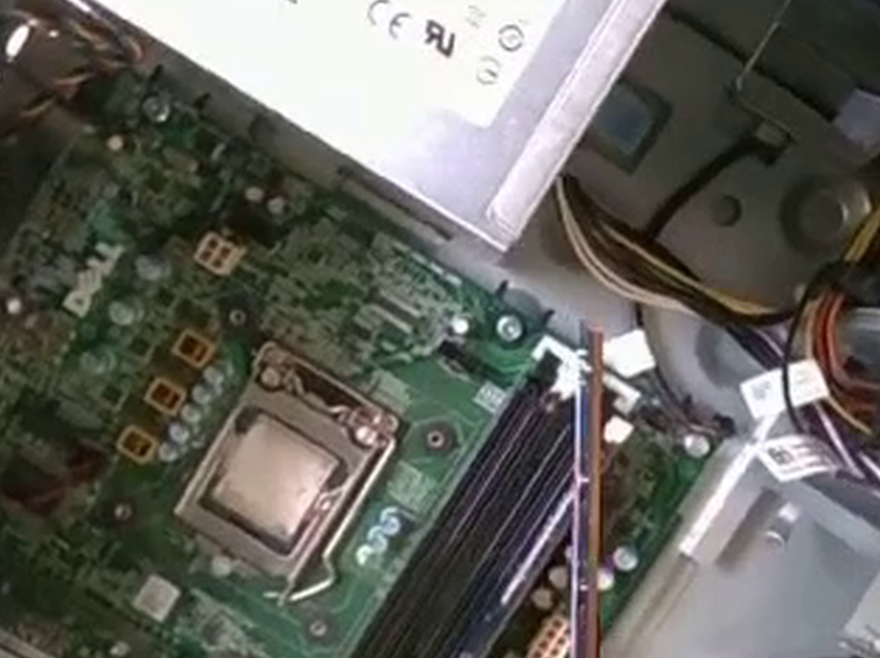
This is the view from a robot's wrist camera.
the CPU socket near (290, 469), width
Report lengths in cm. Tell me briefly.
The CPU socket near (290, 469) is roughly 5.0cm across.

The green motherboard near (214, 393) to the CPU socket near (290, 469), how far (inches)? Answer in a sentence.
The actual distance between the green motherboard near (214, 393) and the CPU socket near (290, 469) is close to 1.4in.

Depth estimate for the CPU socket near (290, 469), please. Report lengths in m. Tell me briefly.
The CPU socket near (290, 469) is at a depth of 0.360m.

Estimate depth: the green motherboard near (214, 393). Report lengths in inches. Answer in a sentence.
Seen from the camera, the green motherboard near (214, 393) lies at a depth of 14.1in.

